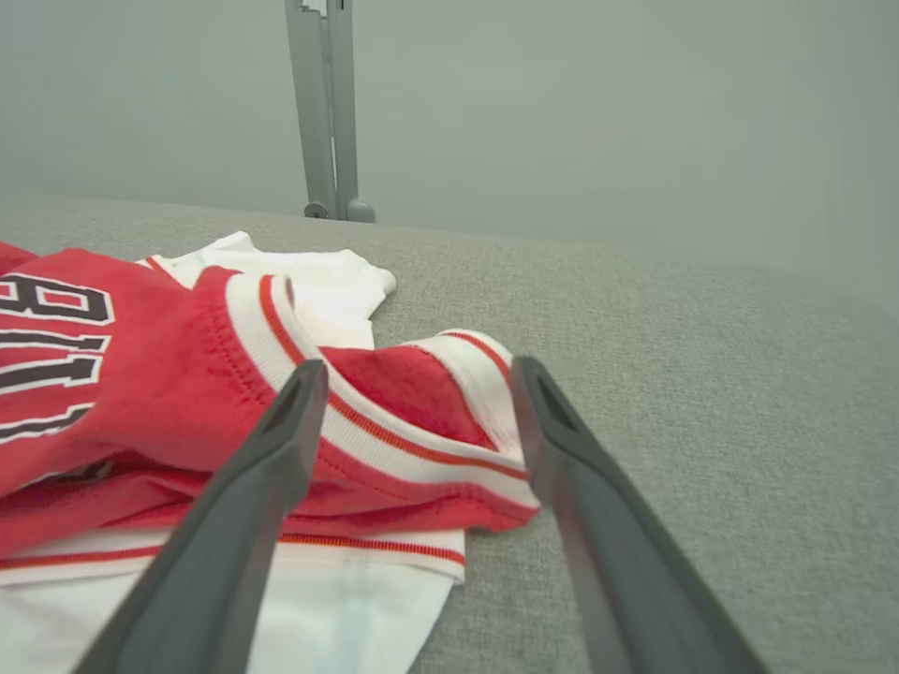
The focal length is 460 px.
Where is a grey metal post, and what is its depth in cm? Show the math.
Position in the image: (328, 108)
Edge pixels: (297, 114), (355, 108)
Apparent span = √((355 - 297)² + (114 - 108)²) = 58 px
Physical span ≈ 7.4 cm
Distance from the camera = focal length × physical span / apparent span = 460 × 7.4 / 58 = 58.7 cm
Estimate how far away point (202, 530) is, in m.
0.067
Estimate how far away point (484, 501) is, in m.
0.160
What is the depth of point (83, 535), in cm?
14.4
